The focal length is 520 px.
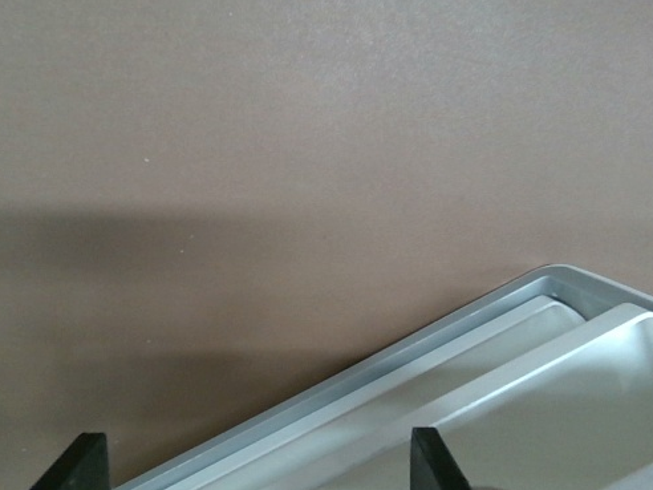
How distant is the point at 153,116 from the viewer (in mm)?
225

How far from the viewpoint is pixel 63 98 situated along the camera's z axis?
0.714 ft

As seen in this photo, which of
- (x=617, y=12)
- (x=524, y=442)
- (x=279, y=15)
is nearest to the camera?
(x=524, y=442)

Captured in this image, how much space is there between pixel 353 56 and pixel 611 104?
0.127m

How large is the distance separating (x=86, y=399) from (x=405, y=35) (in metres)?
0.235

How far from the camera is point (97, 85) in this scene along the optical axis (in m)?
0.218

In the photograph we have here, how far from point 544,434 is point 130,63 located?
0.717 feet

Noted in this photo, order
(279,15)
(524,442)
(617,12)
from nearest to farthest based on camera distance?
1. (524,442)
2. (279,15)
3. (617,12)

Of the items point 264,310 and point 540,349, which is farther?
point 264,310

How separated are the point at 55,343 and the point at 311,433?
0.437ft

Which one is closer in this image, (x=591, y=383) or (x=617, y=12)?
(x=591, y=383)

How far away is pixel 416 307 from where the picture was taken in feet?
0.873

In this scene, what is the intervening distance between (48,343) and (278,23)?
18.7 centimetres

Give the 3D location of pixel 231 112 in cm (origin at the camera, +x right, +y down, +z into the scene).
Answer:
(-4.3, -6.0, 22.9)

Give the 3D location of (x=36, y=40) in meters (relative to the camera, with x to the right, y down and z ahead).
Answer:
(-0.123, -0.087, 0.210)

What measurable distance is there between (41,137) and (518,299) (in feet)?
0.770

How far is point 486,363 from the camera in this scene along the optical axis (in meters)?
0.233

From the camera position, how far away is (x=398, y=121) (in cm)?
24.1

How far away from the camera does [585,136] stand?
25.5 centimetres

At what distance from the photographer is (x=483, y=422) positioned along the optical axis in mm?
180

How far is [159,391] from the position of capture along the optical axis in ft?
0.851

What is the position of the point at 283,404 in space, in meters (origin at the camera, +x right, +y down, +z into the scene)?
(-0.023, 0.082, 0.264)
